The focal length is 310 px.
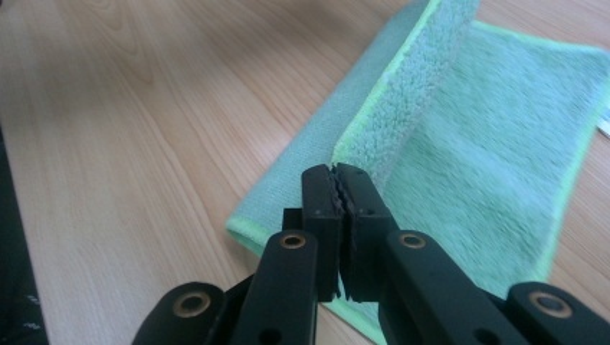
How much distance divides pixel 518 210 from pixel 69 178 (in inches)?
10.28

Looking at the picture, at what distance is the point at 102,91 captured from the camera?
8.86 inches

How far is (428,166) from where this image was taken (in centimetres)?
18.7

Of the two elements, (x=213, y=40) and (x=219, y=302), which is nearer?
(x=219, y=302)

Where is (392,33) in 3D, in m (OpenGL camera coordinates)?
(0.067, 0.106, -0.238)

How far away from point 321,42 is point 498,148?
14.9 centimetres

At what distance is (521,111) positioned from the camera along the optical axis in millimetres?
207

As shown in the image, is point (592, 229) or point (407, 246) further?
point (592, 229)

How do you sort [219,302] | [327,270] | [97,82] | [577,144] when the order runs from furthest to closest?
[97,82], [577,144], [327,270], [219,302]

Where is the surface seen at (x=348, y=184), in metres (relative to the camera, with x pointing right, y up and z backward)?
(0.013, -0.004, -0.092)

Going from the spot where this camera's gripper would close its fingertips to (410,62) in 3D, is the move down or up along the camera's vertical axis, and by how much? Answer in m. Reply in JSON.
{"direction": "up", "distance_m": 0.068}

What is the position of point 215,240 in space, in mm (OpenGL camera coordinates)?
(-48, -37, -167)

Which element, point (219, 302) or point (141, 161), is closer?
point (219, 302)

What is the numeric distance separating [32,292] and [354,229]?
17.4 centimetres

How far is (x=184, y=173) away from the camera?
0.188 meters

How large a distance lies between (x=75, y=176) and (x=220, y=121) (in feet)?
0.305

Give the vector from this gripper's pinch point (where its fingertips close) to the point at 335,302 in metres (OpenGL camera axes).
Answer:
(0.005, -0.053, -0.029)

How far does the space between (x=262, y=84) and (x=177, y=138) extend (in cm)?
7.1

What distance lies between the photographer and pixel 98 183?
186 mm

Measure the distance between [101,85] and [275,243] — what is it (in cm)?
22.7

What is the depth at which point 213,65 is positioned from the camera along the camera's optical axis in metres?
0.236

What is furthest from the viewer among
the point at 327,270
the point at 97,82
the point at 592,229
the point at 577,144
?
the point at 97,82

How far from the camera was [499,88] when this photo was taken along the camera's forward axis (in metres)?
0.218

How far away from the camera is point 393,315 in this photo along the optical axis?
0.223 ft

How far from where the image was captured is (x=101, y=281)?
15.7 cm

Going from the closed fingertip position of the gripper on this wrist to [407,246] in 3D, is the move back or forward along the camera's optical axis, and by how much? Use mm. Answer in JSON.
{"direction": "back", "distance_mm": 44}

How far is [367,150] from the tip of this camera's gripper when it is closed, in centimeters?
5.1
